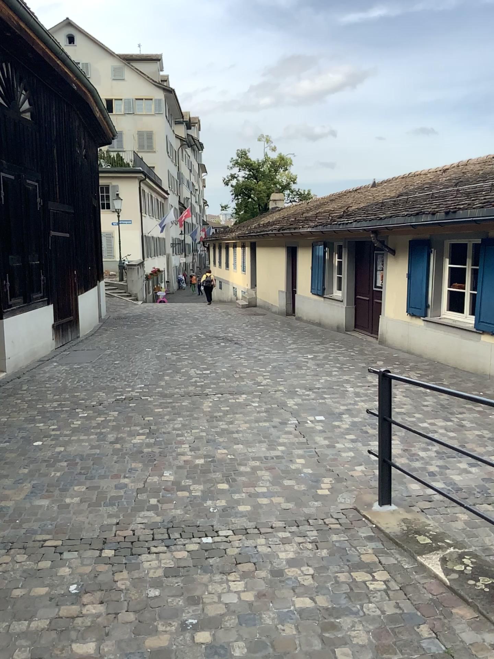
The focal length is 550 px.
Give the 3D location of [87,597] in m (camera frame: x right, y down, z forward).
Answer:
(-0.80, 1.39, 2.77)

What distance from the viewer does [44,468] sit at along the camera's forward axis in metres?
4.51

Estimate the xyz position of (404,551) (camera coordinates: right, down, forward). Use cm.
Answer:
(94, 136, 325)

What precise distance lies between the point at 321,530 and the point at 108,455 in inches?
83.0

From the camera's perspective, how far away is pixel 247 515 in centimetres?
377

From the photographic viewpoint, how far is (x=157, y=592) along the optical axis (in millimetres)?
2818

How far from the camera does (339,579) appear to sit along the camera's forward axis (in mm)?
2938

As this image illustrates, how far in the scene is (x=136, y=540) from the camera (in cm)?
338

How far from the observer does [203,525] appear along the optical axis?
361 cm

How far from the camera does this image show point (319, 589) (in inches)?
112

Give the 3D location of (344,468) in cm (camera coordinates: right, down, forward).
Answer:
(85, 125, 470)

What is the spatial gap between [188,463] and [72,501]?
1.06 metres

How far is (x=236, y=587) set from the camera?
9.39 ft

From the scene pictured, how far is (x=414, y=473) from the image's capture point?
15.0 feet
